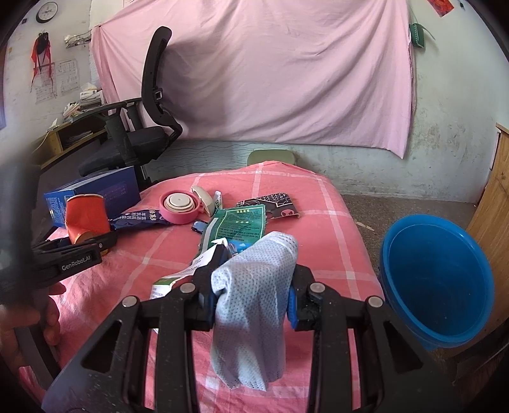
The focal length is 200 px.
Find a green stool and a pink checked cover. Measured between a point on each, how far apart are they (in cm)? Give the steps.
Green stool: pixel (283, 155), depth ≈ 93.9 cm
Pink checked cover: pixel (331, 247), depth ≈ 18.6 cm
Difference across the image ≈ 29.0 cm
Depth difference = 93.9 - 18.6 = 75.3 cm
Straight-line distance = √(difference across the image² + depth difference²) = √(29.0² + 75.3²) = 80.7 cm
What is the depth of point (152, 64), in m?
0.545
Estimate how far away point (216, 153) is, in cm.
113.8
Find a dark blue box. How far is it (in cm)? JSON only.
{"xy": [117, 185], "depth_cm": 28.3}
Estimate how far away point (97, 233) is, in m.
0.184
